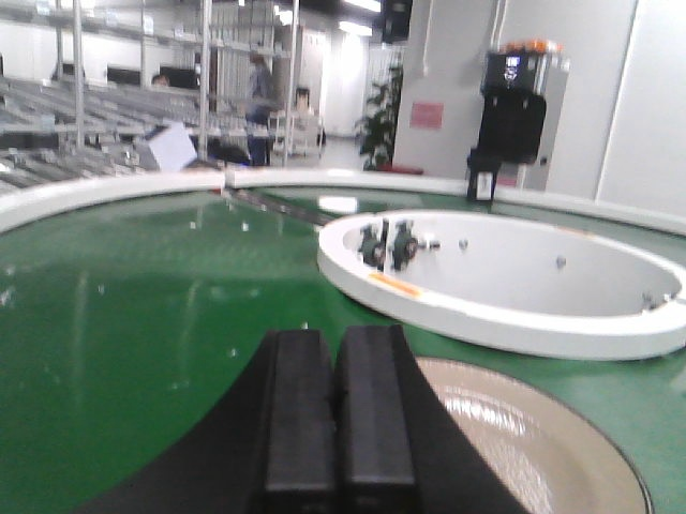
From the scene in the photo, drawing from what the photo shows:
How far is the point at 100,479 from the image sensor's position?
0.348 metres

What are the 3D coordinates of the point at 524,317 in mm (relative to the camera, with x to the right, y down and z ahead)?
(216, 92, 596)

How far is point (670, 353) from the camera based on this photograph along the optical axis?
0.629 metres

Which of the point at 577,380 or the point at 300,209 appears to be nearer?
the point at 577,380

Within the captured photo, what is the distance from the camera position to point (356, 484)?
76mm

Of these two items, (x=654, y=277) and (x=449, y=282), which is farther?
(x=449, y=282)

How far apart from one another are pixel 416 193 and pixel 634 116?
7.554ft

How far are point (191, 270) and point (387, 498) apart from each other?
2.271 feet

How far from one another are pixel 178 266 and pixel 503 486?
28.32 inches

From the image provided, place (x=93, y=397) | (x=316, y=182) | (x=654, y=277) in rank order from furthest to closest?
(x=316, y=182), (x=654, y=277), (x=93, y=397)

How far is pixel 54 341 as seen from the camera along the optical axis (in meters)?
0.512

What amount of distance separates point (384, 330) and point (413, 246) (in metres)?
0.966

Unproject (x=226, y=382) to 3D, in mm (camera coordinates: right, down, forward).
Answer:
(-94, 132, 475)

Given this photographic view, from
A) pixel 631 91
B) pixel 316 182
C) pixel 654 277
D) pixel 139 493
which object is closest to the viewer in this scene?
pixel 139 493

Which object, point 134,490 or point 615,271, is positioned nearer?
point 134,490

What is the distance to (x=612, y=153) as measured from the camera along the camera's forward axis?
129.98 inches

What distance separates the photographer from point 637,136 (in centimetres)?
319.9

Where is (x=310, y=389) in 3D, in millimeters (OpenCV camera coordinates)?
(-4, 28, 96)

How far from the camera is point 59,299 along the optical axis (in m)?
0.604

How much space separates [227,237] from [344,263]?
283 mm

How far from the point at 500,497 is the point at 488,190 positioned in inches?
60.19

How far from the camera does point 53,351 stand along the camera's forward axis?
492 mm

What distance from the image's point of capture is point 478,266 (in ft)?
3.783
